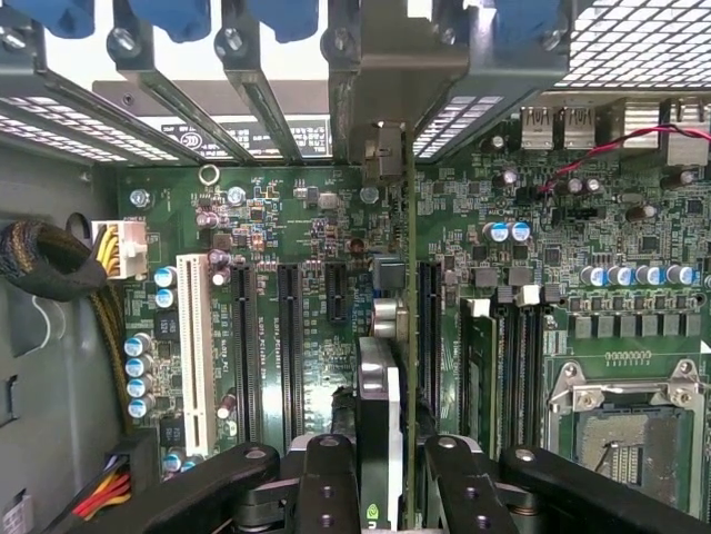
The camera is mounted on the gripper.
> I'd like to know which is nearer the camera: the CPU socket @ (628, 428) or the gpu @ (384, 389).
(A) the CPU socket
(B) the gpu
(B)
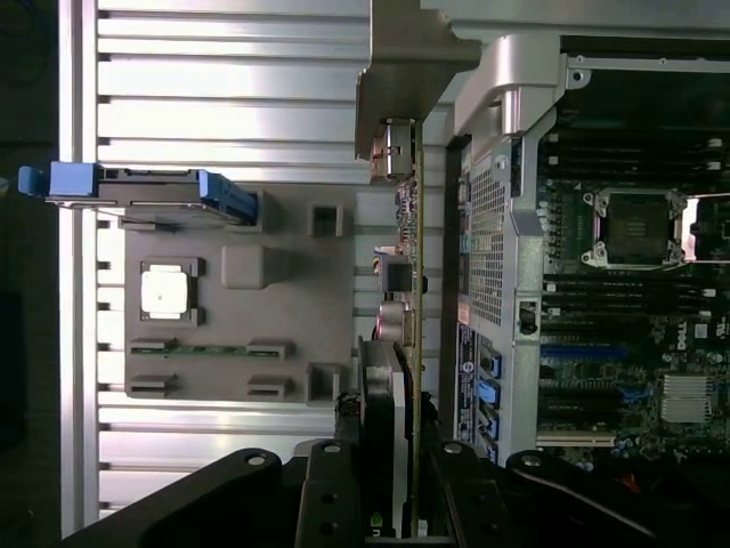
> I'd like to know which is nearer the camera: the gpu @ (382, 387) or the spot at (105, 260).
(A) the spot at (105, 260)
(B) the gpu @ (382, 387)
(B)
